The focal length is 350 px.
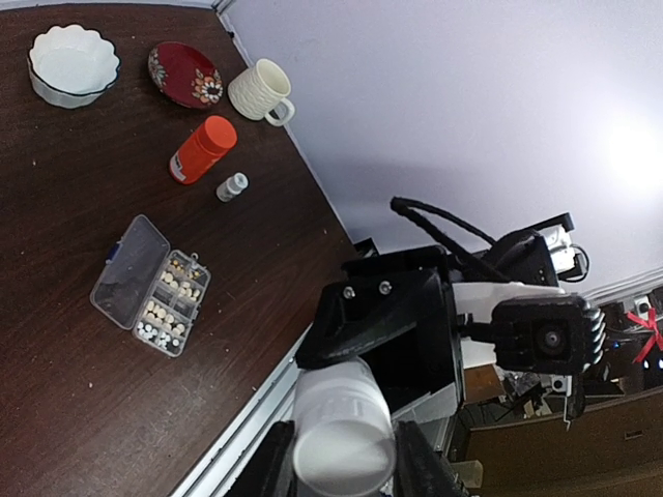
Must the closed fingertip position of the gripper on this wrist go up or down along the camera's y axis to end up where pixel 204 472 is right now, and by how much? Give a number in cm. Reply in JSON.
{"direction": "down", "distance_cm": 21.3}

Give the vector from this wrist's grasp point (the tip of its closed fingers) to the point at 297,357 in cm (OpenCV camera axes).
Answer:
(-1.8, -1.5, 3.7)

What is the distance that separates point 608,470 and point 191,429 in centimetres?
282.0

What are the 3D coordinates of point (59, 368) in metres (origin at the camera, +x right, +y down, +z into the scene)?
(-0.293, 0.114, 0.270)

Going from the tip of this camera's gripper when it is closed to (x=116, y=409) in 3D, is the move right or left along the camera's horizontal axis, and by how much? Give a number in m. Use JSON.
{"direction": "left", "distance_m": 0.248}

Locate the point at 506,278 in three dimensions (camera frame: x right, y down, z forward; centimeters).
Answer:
(11.6, 1.3, 22.7)

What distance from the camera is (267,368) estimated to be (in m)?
0.49

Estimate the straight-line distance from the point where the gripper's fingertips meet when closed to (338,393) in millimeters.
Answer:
14

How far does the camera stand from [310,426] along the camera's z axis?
8.3 centimetres

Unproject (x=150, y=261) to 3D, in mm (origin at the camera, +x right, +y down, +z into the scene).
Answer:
(-238, 3, 393)

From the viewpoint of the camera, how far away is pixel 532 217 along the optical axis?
25.71 inches

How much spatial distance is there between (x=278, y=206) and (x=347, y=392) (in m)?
0.56

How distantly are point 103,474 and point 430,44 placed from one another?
84.0cm

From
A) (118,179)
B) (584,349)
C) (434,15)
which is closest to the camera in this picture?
(584,349)

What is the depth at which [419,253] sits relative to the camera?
0.19 m

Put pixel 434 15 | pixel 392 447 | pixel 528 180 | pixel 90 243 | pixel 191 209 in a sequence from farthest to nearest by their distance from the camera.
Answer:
1. pixel 528 180
2. pixel 434 15
3. pixel 191 209
4. pixel 90 243
5. pixel 392 447

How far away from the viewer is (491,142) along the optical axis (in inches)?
24.48

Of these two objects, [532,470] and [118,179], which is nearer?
[118,179]

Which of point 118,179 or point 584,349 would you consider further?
point 118,179

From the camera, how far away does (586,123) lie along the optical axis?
0.52 meters

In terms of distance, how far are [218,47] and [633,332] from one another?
1009 millimetres

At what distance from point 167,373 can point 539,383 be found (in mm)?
860

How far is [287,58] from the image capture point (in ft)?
2.31

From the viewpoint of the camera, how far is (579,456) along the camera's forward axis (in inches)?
76.55

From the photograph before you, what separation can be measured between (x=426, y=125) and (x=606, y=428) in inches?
111.28

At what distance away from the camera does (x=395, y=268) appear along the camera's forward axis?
19.7 centimetres

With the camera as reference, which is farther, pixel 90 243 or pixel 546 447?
pixel 546 447
